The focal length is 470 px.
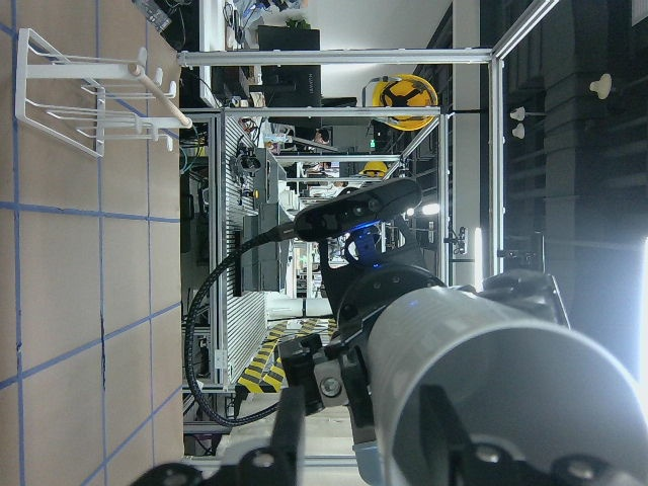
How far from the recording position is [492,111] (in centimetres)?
134.5

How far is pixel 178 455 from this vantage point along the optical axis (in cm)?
133.9

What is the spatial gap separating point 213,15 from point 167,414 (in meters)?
1.502

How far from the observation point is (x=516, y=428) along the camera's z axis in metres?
0.193

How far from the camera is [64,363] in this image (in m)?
0.766

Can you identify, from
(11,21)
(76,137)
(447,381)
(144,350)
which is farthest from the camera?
(144,350)

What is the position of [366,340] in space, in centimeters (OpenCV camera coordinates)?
(1.9, 4.6, 22.5)

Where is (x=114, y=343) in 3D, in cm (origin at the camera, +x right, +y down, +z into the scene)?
(-42.7, 19.9, 94.6)

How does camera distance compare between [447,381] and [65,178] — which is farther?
[65,178]

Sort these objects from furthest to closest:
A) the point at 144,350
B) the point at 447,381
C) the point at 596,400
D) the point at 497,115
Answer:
1. the point at 497,115
2. the point at 144,350
3. the point at 447,381
4. the point at 596,400

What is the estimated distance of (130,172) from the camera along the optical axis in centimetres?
102.1

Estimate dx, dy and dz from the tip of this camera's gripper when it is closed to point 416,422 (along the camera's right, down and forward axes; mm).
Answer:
(19, 5, 4)

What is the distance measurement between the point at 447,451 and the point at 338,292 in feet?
0.608

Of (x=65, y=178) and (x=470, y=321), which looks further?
(x=65, y=178)

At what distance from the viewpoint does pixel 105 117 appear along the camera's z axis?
2.838 ft

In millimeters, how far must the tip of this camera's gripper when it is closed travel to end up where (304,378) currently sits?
59

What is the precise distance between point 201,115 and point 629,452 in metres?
1.959

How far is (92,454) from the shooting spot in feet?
2.816

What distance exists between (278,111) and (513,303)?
5.926 feet

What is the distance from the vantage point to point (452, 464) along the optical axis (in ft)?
0.390

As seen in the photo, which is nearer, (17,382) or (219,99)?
(17,382)

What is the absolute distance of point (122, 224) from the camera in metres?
0.980

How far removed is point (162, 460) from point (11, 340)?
0.710 m

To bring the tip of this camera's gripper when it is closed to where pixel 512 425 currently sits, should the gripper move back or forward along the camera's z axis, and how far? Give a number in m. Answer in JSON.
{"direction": "forward", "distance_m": 0.034}

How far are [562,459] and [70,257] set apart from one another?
0.835m

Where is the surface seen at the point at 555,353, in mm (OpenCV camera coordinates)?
(81, 39, 166)

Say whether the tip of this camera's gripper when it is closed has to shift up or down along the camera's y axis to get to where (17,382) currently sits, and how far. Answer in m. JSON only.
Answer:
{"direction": "down", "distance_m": 0.134}
